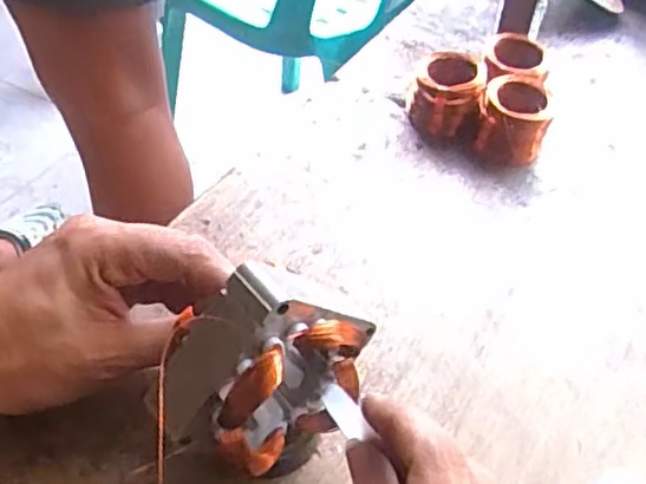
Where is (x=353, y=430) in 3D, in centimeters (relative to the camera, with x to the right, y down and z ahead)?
(1.2, 7.6, 28.3)

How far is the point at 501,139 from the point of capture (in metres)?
0.485

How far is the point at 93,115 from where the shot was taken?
0.780 m

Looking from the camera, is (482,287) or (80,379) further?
(482,287)

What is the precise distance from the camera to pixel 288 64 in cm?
122.2

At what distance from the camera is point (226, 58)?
122.6cm

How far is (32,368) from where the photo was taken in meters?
0.289

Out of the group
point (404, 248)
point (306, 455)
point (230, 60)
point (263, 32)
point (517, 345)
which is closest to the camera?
point (306, 455)

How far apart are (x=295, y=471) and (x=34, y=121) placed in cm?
140.6

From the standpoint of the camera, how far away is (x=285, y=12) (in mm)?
1030

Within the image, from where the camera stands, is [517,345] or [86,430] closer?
[86,430]

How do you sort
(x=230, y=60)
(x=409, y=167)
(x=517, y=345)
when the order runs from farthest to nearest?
1. (x=230, y=60)
2. (x=409, y=167)
3. (x=517, y=345)

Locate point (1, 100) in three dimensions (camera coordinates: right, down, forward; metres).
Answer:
(-0.746, -0.328, 1.683)

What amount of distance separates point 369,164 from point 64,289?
0.249 metres

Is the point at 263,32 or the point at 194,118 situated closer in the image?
the point at 263,32

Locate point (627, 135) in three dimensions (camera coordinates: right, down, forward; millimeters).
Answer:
(227, -80, 516)

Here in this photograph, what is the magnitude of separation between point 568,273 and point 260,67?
0.913m

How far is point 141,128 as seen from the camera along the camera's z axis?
790 mm

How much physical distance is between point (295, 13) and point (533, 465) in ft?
2.763

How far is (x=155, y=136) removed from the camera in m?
0.806

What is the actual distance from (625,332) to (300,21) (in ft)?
2.575

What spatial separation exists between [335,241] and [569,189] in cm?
16.6

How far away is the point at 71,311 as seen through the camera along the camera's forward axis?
29.2 centimetres
